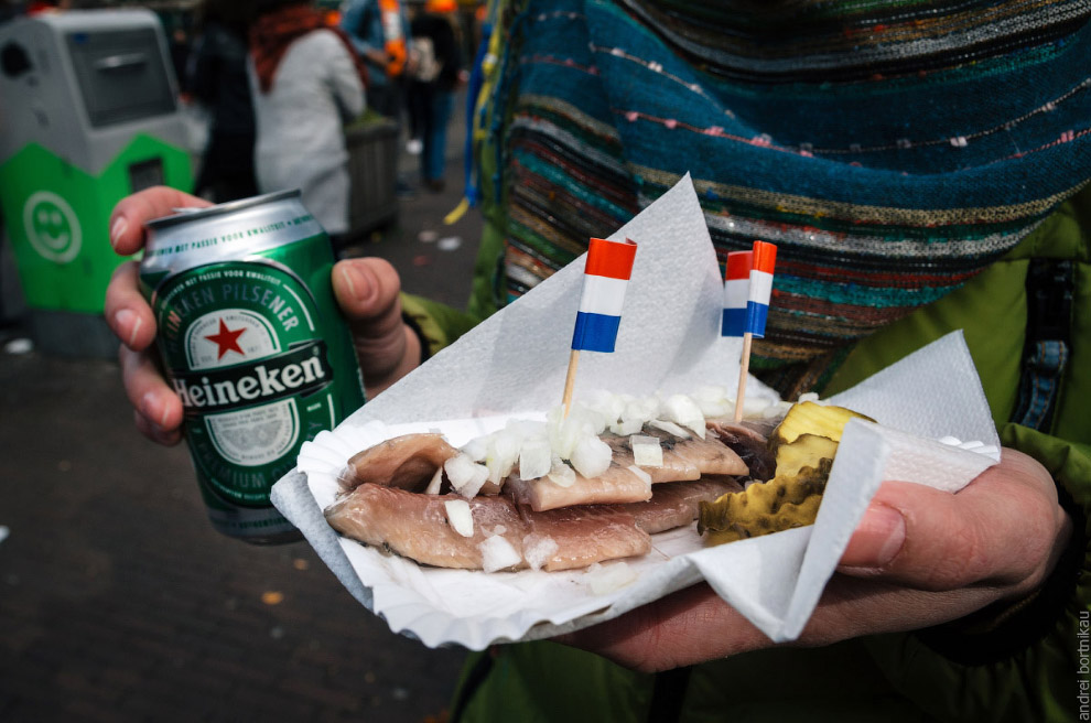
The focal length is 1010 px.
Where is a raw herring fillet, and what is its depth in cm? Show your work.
Pixel: (517, 525)
Opposite edges: (335, 528), (738, 485)
Size in the image = √((738 − 335)² + (528 − 485)²) = 405 px
Physical size ≈ 11.9 cm
Depth = focal length × physical size / size in the image = 1010 × 11.9 / 405 = 29.7 cm
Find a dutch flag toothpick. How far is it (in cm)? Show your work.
Pixel: (747, 303)
Opposite edges: (736, 420), (754, 241)
Size in the image = √((754 − 736)² + (420 − 241)²) = 180 px
Physical size ≈ 5.8 cm
Depth = focal length × physical size / size in the image = 1010 × 5.8 / 180 = 32.5 cm
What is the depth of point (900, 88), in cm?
33.1
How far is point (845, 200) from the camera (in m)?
0.321
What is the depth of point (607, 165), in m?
0.365
